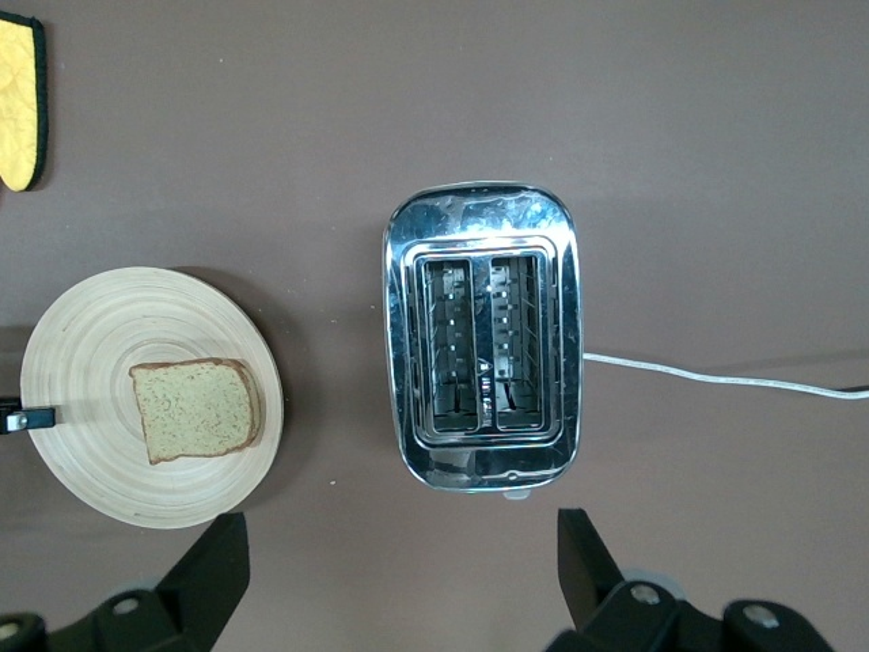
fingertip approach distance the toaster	0.258 meters.
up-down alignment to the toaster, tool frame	Up by 0.022 meters.
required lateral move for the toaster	Right.
